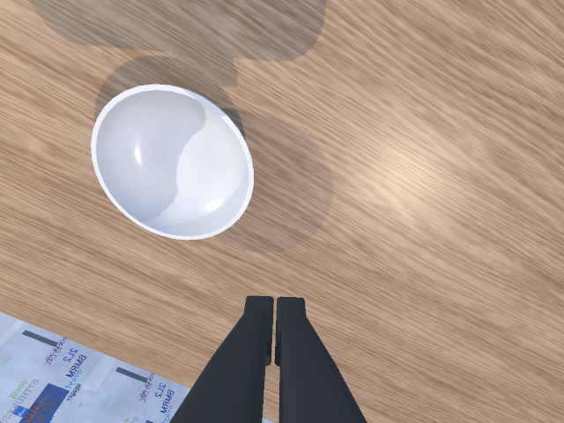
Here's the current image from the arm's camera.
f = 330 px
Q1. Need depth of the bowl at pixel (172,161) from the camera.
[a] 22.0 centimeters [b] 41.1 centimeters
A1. [a] 22.0 centimeters

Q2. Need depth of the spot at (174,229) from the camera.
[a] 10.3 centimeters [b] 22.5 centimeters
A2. [b] 22.5 centimeters

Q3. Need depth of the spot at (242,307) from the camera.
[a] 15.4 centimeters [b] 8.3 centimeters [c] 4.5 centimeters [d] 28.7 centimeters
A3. [d] 28.7 centimeters

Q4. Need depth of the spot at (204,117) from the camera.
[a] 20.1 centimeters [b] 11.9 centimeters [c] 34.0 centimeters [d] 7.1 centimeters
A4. [a] 20.1 centimeters

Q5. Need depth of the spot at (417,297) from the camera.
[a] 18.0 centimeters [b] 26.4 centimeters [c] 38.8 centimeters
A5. [b] 26.4 centimeters

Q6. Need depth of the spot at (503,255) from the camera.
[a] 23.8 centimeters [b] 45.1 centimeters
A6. [a] 23.8 centimeters

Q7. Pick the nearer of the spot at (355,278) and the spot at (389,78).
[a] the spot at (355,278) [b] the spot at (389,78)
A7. [b] the spot at (389,78)

